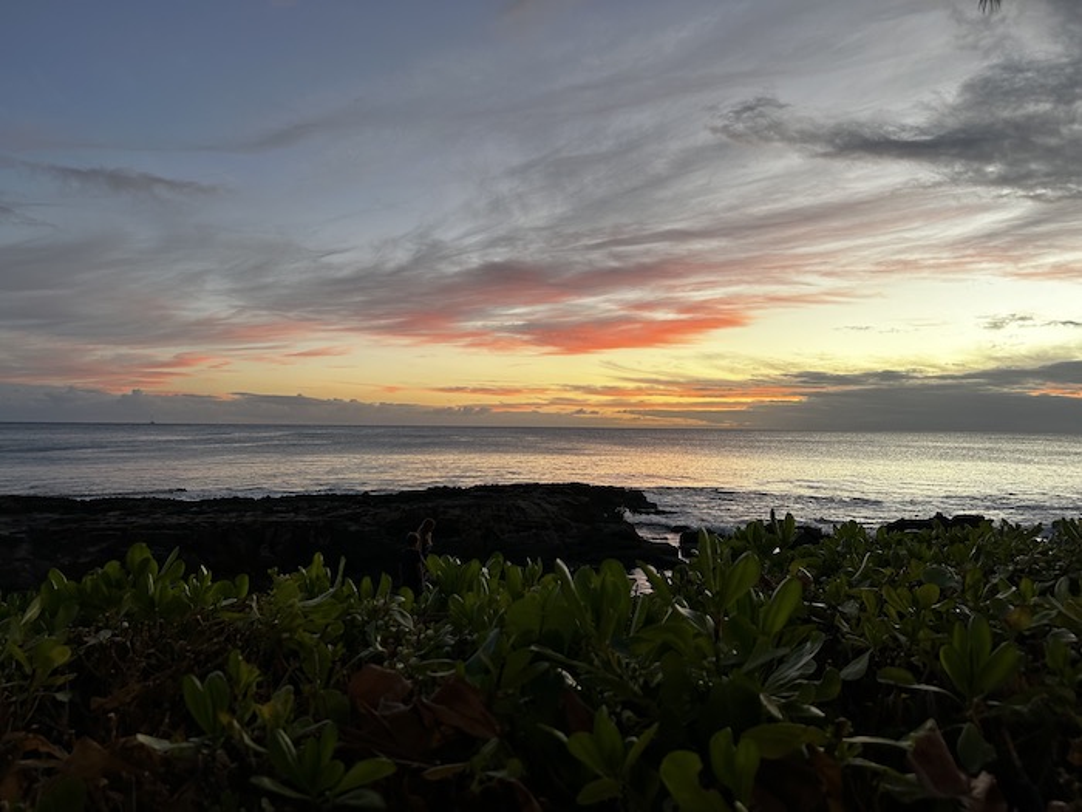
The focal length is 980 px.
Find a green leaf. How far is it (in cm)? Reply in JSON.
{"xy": [782, 738], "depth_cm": 90.5}
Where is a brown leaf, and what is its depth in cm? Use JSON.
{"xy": [462, 709], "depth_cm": 99.8}
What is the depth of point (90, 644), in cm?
138.5
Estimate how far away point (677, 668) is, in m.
1.02
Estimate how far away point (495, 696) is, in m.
1.05
